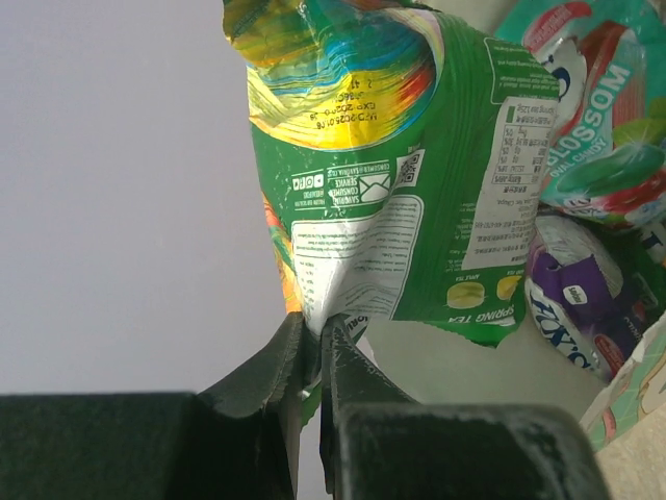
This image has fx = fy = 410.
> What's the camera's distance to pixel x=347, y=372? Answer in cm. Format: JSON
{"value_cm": 8.9}
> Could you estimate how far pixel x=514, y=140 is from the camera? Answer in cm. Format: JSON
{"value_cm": 12.7}
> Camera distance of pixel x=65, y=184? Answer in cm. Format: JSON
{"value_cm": 35.9}
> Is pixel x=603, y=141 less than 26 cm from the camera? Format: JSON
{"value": true}
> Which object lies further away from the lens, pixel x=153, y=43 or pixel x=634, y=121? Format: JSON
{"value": "pixel x=153, y=43"}
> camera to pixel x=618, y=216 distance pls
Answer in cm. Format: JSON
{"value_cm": 23.6}
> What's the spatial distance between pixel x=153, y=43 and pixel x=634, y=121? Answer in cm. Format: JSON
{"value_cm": 39.8}
